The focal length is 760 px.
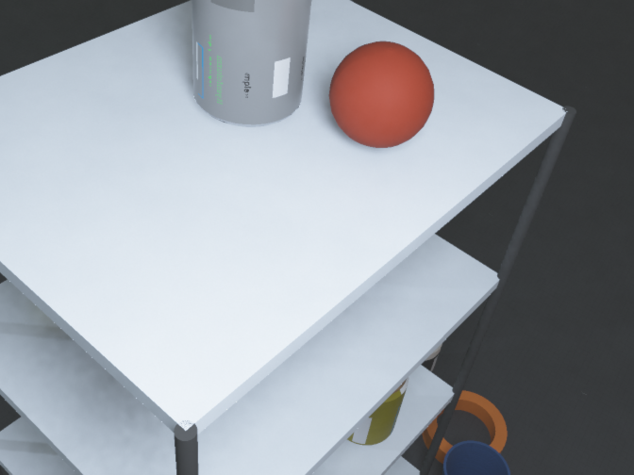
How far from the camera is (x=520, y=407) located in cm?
102.9

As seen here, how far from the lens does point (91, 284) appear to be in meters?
0.392

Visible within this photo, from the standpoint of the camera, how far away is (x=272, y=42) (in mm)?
455

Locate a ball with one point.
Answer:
(381, 94)

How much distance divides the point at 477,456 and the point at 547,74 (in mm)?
1021

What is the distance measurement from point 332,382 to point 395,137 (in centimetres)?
21.0

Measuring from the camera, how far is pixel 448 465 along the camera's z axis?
899 millimetres

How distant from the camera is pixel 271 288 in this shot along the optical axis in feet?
1.317

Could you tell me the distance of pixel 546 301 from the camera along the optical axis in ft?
3.854

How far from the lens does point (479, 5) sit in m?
1.860

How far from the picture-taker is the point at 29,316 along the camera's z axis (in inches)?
23.48

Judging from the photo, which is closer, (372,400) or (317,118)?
(317,118)

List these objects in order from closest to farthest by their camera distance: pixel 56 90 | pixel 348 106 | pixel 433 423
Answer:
1. pixel 348 106
2. pixel 56 90
3. pixel 433 423

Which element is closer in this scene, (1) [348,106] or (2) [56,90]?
(1) [348,106]

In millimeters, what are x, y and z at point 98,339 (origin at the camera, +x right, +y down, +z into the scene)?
(-106, 50, 367)

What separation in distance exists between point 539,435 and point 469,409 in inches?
3.78

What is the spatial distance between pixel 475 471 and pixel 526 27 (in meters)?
1.218

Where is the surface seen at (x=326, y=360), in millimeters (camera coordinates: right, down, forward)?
(8, 96, 594)
